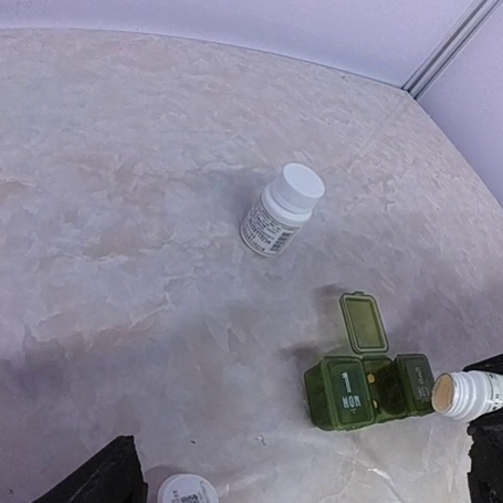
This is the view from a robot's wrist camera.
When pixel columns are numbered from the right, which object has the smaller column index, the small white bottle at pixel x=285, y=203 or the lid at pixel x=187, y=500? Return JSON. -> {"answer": "the small white bottle"}
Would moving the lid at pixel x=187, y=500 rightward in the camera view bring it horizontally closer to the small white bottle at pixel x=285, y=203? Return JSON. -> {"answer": "yes"}
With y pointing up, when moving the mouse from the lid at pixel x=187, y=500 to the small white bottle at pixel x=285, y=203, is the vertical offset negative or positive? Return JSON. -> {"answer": "positive"}
